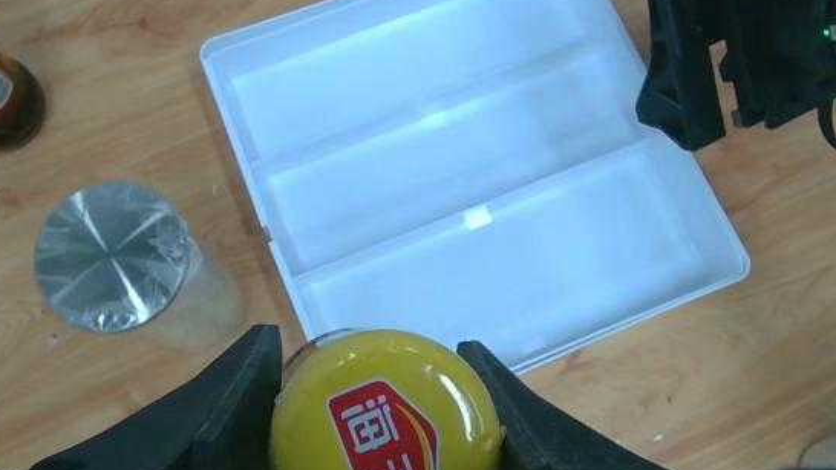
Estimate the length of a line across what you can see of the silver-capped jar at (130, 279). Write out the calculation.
True size ≈ 6.3 cm
Endpoints: (74, 325), (189, 232)
Apparent size = √((189 - 74)² + (325 - 232)²) = 148 px
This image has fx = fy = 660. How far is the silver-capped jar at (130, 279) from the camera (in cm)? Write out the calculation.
Depth = focal length · true size / apparent size = 660 · 6.3 / 148 = 28.1 cm
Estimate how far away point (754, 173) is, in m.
0.457
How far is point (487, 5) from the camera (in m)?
0.482
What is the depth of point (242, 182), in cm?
45.8
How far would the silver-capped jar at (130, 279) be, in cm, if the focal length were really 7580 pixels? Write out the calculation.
Depth = focal length · true size / apparent size = 7580 · 6.3 / 148 = 322.7 cm
